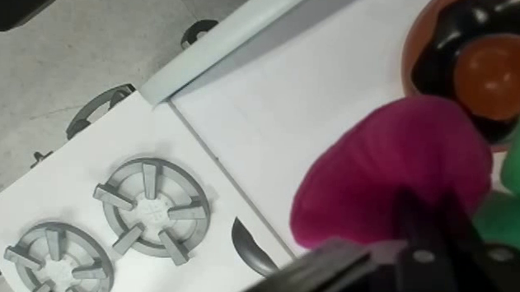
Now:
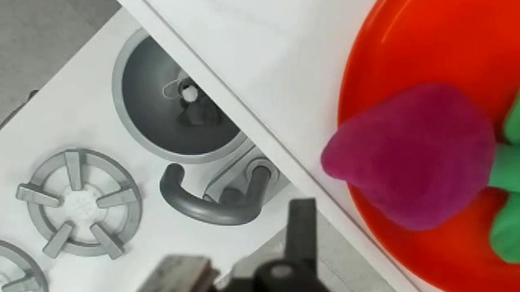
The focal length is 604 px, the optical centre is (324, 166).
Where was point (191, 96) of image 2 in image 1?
hidden
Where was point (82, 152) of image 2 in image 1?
[159, 164]
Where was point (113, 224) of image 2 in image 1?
[180, 232]
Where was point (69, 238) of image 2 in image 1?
[138, 238]
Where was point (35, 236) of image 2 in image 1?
[107, 230]
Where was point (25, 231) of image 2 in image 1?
[98, 223]
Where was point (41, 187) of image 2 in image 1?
[117, 188]
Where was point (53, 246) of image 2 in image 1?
[123, 244]
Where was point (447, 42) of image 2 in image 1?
out of view
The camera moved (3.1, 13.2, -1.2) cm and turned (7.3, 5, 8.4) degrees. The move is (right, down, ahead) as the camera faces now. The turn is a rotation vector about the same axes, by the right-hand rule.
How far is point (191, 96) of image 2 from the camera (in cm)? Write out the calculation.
Match in image 1: hidden, so can't triangulate
Estimated depth ≈ 70.2 cm
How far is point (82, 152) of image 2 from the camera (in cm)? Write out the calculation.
Match in image 1: (159, 164)
Lens distortion: small
With the camera's turn undone = (159, 164) rotated by (-7.3, -5, -8.4) degrees = (106, 271)
Shift in y = 271 − 152 = 119 px
Pixels from centre = 271 − 166 = 105 px
Depth = (focal length × move down − pixels from centre × move ahead) ÷ shift = (604 × 13.2 − 105 × (-1.2)) ÷ 119 = (7972.8 − (-126)) ÷ 119 = 8098.8 ÷ 119 = 68.1 cm
